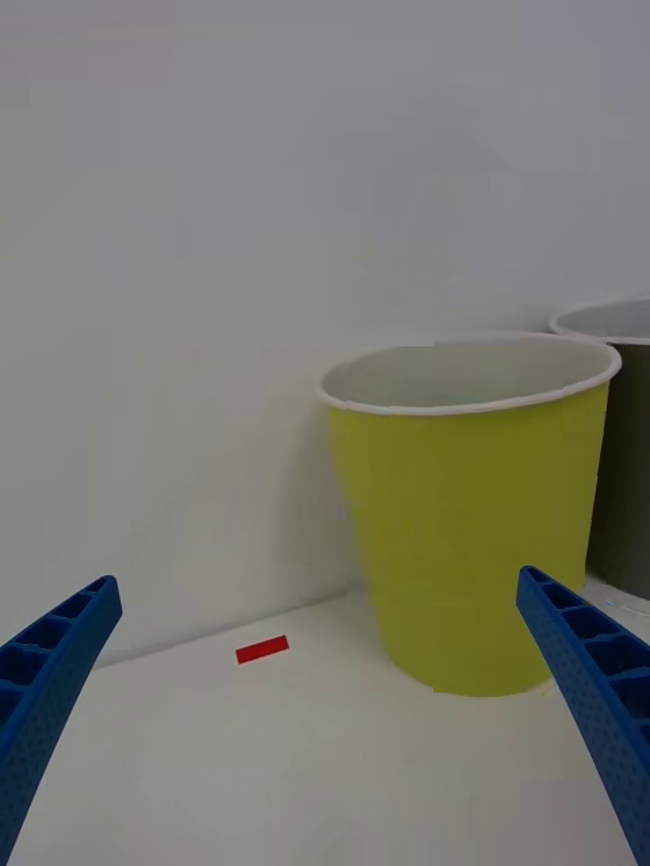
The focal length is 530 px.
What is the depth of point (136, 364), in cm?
41.2
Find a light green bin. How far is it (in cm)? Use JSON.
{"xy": [467, 543], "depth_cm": 33.1}
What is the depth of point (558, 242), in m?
0.487
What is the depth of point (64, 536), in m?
0.438
